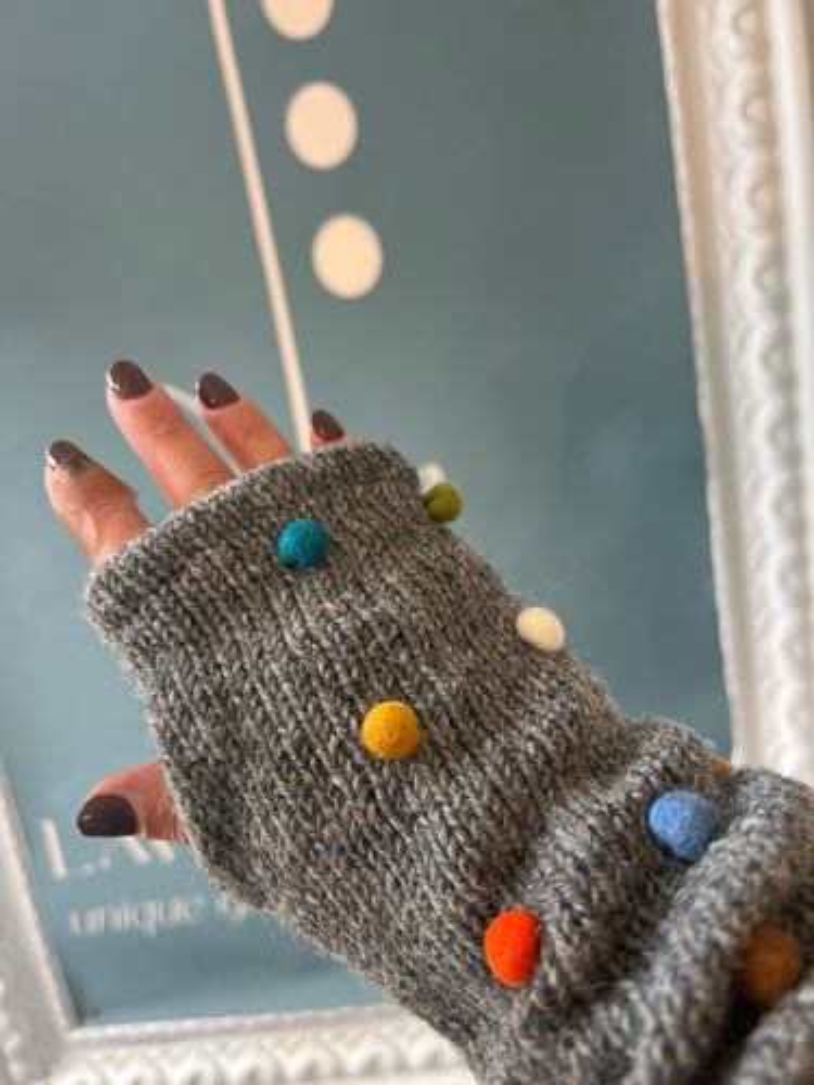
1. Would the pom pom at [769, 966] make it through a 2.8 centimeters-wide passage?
Yep.
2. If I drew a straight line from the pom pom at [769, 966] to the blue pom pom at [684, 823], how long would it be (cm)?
3.2 centimeters.
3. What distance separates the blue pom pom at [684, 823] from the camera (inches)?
8.5 inches.
